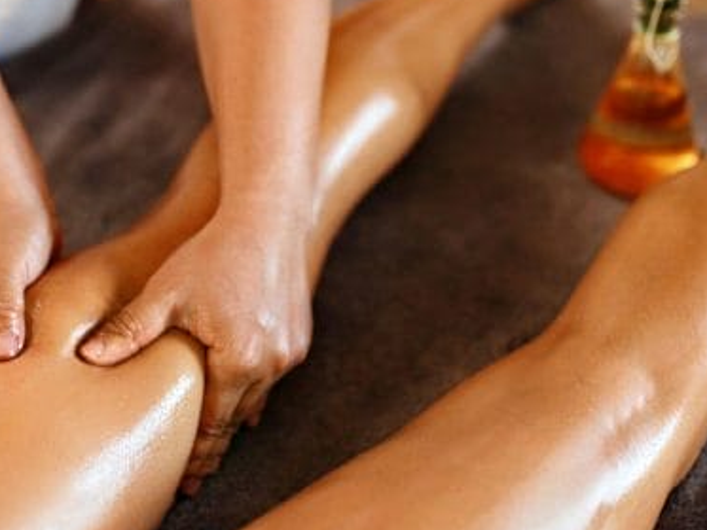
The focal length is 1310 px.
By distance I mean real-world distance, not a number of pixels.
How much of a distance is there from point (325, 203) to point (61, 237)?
0.68ft

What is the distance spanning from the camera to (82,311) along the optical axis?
0.86m

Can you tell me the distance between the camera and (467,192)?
1.16 meters

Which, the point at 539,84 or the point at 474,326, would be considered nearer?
the point at 474,326

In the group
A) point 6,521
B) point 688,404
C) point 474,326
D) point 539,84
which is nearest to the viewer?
point 6,521

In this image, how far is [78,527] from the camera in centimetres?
75

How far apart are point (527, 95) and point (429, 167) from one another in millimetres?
160

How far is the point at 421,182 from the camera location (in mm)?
1171

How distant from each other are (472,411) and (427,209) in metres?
0.34

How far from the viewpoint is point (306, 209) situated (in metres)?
0.97

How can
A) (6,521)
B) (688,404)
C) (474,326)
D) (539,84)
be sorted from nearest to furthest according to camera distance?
(6,521), (688,404), (474,326), (539,84)

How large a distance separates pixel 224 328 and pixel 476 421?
0.18 m

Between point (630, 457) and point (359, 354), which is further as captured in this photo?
point (359, 354)

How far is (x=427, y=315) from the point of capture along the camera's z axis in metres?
1.04

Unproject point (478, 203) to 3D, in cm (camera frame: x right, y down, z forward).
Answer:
(11, -5, 115)

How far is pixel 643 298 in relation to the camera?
913 millimetres

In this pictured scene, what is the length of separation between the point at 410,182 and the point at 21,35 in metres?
0.41

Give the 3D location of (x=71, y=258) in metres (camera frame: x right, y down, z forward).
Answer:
(-0.20, 0.00, 0.94)

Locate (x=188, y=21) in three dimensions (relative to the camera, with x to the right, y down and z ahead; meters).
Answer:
(-0.17, -0.25, 1.34)

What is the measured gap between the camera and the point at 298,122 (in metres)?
0.97

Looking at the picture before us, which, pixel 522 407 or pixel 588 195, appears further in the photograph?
pixel 588 195

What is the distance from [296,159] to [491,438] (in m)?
0.27

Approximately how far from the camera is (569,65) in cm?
133
